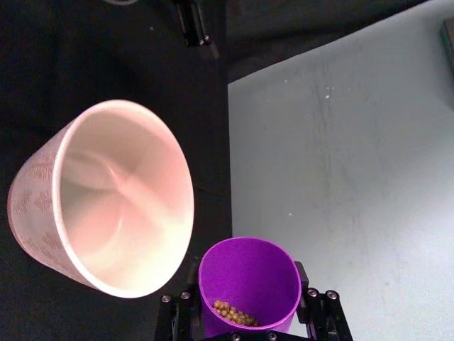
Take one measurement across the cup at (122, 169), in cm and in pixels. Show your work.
Real size: about 12.4 cm
Opposite edges: (69, 277), (151, 112)
Size in the image = sqrt((151 - 69)^2 + (277 - 112)^2) = 184 px
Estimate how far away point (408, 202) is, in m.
0.647
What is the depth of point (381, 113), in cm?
71.9
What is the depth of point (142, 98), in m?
0.340
